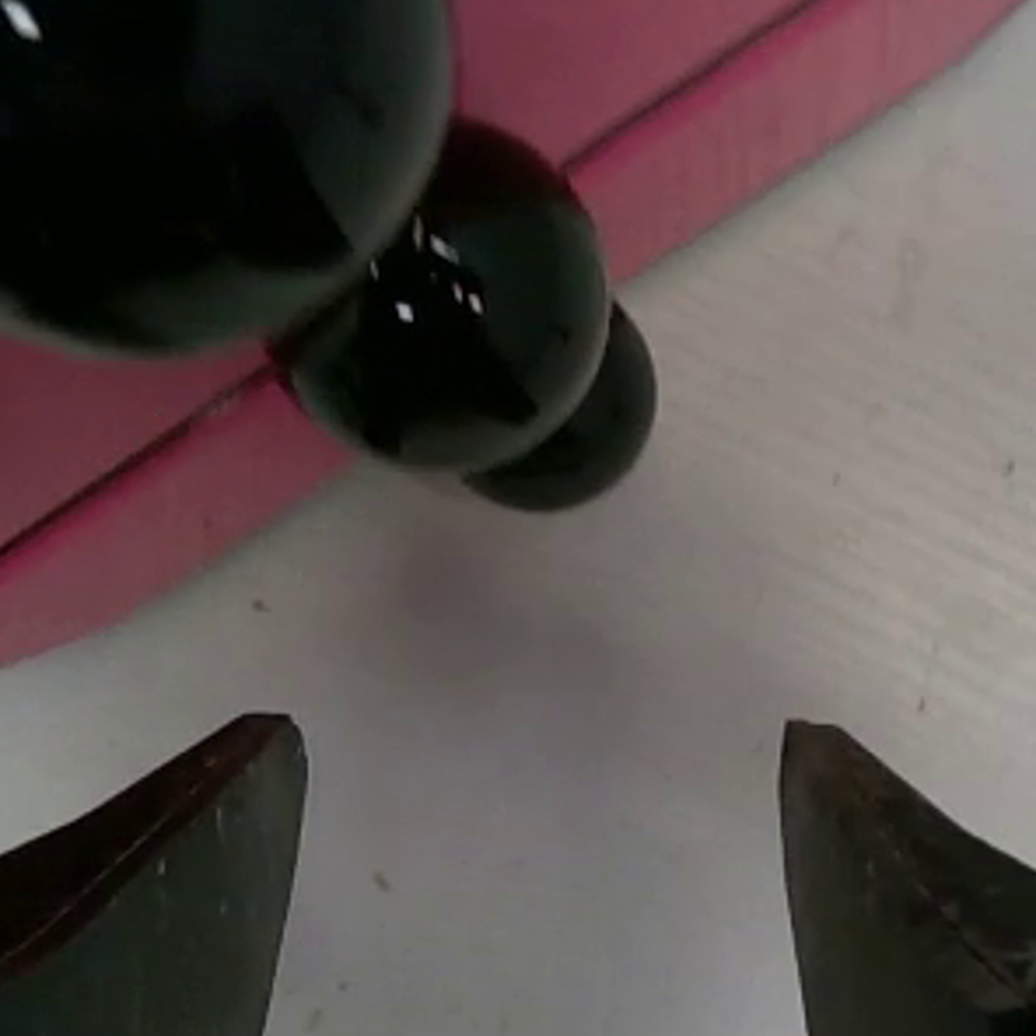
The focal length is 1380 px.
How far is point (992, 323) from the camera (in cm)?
20.7
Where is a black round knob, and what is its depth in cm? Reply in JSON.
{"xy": [456, 355], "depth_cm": 11.4}
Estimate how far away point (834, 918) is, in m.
0.114
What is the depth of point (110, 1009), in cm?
9.5
